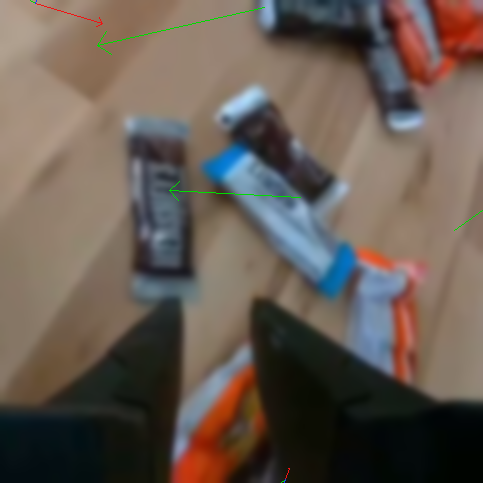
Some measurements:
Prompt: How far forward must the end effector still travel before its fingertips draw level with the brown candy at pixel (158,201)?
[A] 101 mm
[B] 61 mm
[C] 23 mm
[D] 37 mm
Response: [A]

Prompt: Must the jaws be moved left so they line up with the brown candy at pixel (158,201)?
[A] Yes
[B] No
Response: [A]

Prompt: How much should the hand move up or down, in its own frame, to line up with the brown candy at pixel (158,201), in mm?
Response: Up by 5 mm

